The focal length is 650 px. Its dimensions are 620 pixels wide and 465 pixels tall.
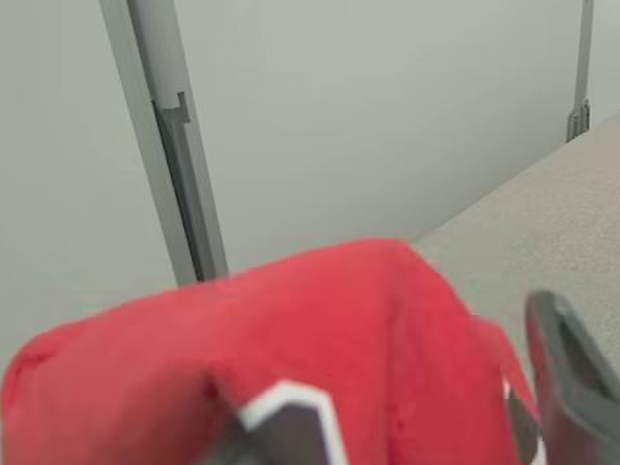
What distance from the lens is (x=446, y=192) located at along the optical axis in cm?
116.9

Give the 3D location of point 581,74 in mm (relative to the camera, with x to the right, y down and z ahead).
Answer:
(638, -381, 1450)

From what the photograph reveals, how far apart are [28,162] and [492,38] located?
81.1 centimetres

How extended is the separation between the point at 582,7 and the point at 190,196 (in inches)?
40.94

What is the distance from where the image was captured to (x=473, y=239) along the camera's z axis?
66.5cm

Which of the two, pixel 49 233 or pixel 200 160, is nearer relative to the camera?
pixel 49 233

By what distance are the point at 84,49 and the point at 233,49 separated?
0.551ft

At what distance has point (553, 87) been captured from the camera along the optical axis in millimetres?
1364

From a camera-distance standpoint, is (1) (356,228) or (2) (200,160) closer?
(2) (200,160)

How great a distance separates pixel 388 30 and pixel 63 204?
1.667ft

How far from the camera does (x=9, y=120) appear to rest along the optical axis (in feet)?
2.08

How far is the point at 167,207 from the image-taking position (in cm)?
77.0

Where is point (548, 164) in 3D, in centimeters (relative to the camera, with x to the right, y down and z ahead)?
(33.9, -10.1, 88.4)

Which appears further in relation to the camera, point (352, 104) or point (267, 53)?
point (352, 104)

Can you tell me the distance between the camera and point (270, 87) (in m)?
0.82

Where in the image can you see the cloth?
[353, 390]

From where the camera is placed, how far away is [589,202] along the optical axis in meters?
0.68

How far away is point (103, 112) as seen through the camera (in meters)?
0.69
